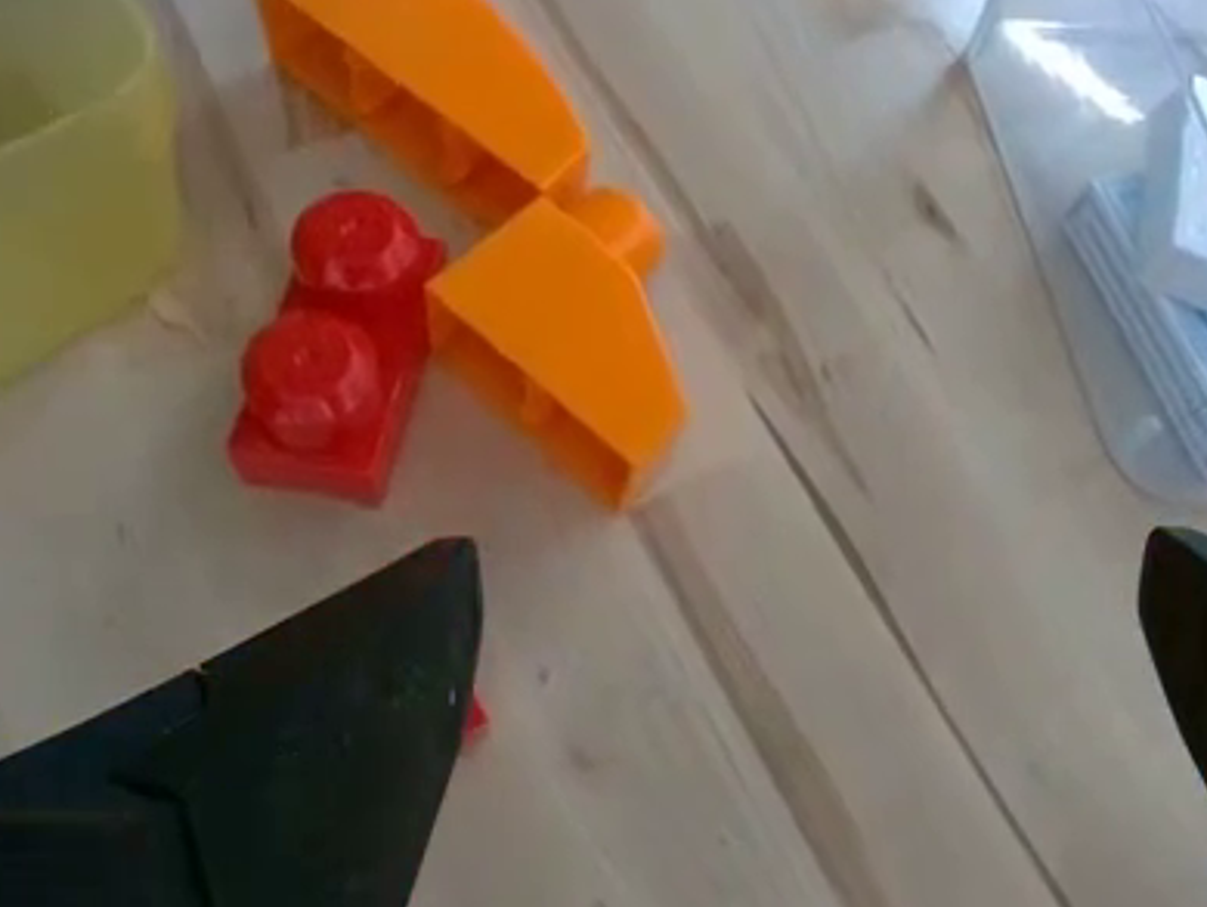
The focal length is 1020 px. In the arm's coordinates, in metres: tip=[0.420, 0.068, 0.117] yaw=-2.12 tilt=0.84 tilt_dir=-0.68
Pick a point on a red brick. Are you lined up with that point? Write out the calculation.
Red brick: pixel (329, 345)
Going straight down, the gripper lands at: (701, 765)
Gap right in the picture ≈ -0.083 m
Gap up in the picture ≈ 0.072 m
Picture right, in the arm's axes = (cos(yaw), sin(yaw)) = (cos(-2.12), sin(-2.12)) = (-0.522, -0.853)
Picture up, in the arm's axes = (-sin(yaw), cos(yaw)) = (0.853, -0.522)
Move = gap right × picture right + gap up × picture up = -0.083 × (-0.522, -0.853) + 0.072 × (0.853, -0.522) = (0.105, 0.033) m
Target = tip + move = (0.420, 0.068) + (0.105, 0.033) = (0.525, 0.101) m
Length of the move = √(0.105² + 0.033²) = 0.110 m
Lined up (within 0.02 m)? 0.110 ≥ 0.02, so no
